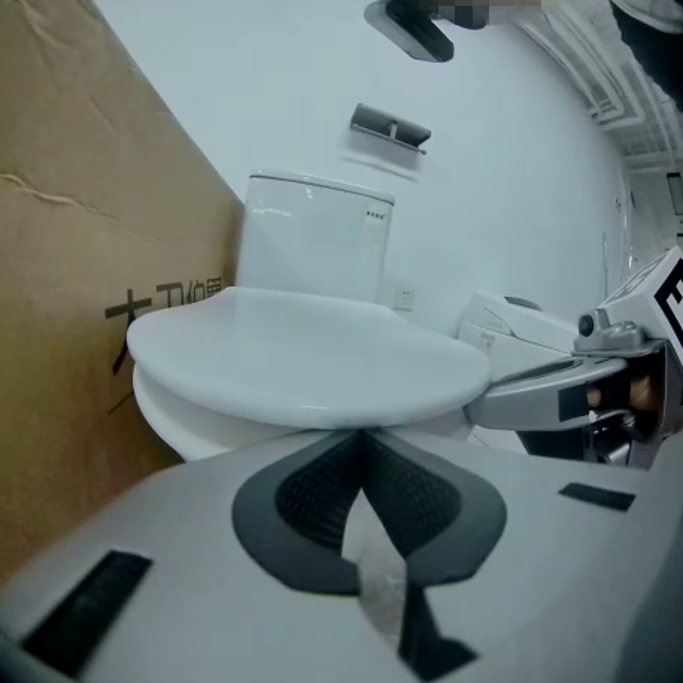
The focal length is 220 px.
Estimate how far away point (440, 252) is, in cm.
86.2
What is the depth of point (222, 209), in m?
0.39
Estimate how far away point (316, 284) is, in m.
0.51
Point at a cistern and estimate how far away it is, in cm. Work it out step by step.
Pixel: (318, 234)
Endpoints: (243, 227), (387, 244)
Span in the image = sqrt((387 - 243)^2 + (244 - 227)^2) = 145 px
Actual span: about 33.8 cm
Distance = focal length * actual span / span in the image = 220 * 33.8 / 145 = 51.3 cm
